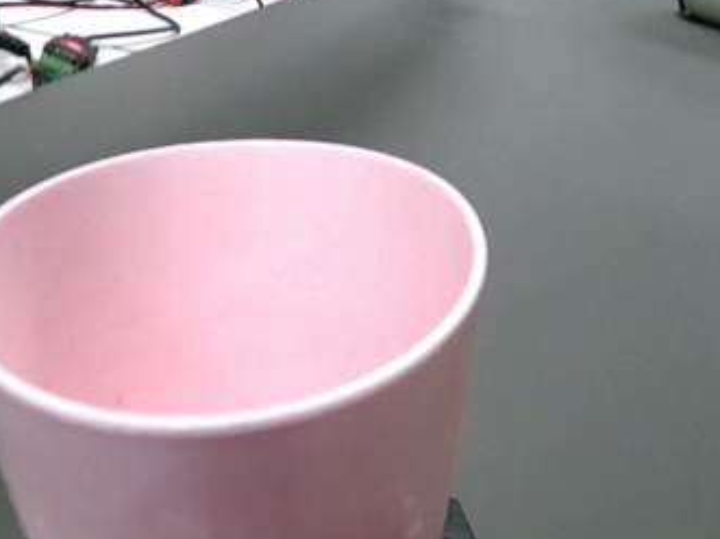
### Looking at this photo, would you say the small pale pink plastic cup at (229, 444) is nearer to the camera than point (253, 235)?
Yes.

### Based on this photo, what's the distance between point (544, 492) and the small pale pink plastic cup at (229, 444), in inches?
8

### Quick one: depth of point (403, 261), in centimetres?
13

